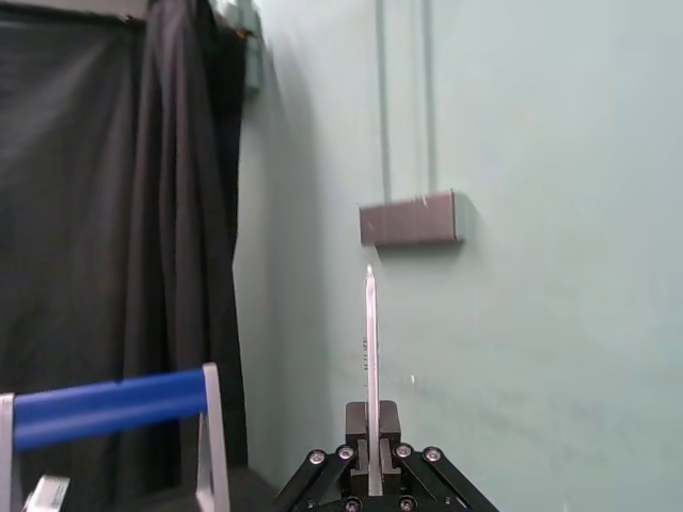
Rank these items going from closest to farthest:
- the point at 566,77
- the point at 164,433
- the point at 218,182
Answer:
the point at 566,77 → the point at 218,182 → the point at 164,433

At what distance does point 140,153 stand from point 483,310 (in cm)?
98.9

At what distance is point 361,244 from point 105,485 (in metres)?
0.942

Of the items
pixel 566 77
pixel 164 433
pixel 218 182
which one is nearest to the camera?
pixel 566 77

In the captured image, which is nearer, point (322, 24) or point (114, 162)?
point (322, 24)

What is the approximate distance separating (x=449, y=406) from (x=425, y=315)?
7.24 inches

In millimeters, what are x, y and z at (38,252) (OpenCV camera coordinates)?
(-854, -29, 1159)

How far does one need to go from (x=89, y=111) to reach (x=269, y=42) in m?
0.582

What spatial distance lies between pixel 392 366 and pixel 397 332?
0.269ft

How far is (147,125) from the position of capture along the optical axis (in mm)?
1158

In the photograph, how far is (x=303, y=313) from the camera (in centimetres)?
123.3

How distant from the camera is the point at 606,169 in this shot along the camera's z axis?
0.581 meters

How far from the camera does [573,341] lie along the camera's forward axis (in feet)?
2.051

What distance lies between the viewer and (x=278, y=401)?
54.49 inches

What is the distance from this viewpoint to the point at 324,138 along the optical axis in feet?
3.649

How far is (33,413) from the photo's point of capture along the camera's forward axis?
58.1 cm

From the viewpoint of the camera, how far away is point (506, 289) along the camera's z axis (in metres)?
0.710

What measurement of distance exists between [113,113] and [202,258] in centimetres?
57.3

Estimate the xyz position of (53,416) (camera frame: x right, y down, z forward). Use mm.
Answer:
(-415, 219, 591)

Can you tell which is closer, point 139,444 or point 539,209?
point 539,209

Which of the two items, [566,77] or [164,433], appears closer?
[566,77]

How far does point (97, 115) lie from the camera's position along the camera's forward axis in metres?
1.222

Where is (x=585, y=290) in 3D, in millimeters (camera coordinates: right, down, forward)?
(350, 41, 610)
